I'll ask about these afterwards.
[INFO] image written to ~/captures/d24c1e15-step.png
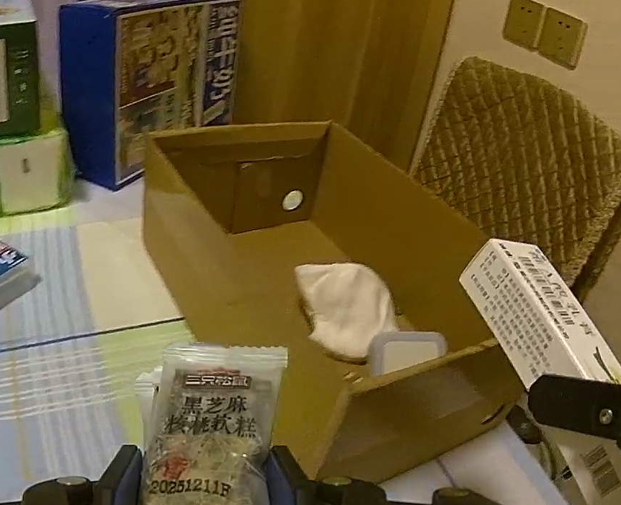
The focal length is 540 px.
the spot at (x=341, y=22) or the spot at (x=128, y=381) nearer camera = spot at (x=128, y=381)
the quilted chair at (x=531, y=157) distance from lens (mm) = 867
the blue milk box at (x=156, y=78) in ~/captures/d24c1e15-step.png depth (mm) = 630
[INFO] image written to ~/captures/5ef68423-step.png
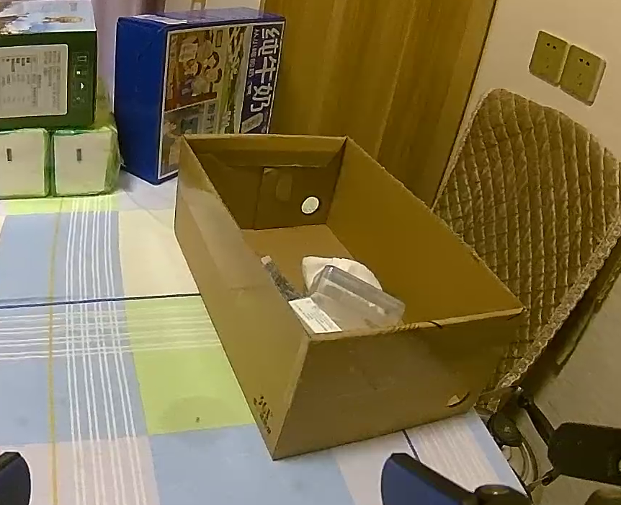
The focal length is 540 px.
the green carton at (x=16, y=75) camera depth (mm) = 557
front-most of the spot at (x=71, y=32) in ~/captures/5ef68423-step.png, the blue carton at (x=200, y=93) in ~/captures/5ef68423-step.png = spot at (x=71, y=32) in ~/captures/5ef68423-step.png
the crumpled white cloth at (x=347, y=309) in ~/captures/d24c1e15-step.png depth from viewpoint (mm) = 476
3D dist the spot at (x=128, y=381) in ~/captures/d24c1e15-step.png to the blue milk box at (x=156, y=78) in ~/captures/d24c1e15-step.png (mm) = 398
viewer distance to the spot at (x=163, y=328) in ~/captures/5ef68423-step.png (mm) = 509
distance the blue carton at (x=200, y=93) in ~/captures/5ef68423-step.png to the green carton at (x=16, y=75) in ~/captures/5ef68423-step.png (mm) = 261
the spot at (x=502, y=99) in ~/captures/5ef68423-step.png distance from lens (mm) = 1002
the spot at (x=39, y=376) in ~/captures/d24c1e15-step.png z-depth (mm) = 384
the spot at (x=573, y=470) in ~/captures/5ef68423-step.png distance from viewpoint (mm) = 173
